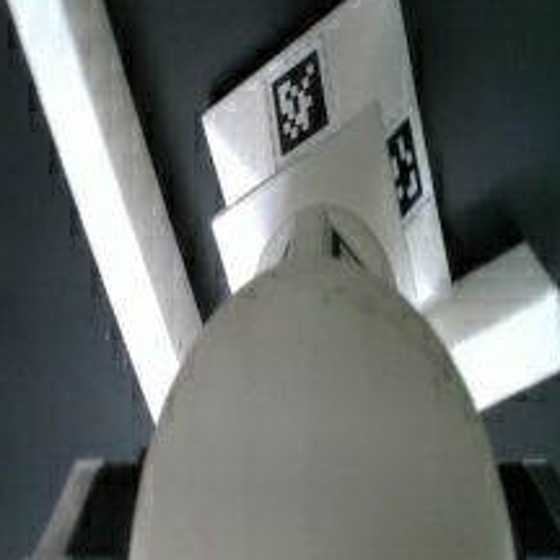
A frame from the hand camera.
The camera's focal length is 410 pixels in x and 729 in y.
the point at (434,213) distance from viewpoint ... 18.0 centimetres.
depth reading for the point at (361,66) ... 17.3 centimetres.
spatial distance the point at (291,55) to the point at (81,499) ... 13.0 centimetres.
the point at (291,55) rearward offset from the point at (81,499) ... 8.9 centimetres.
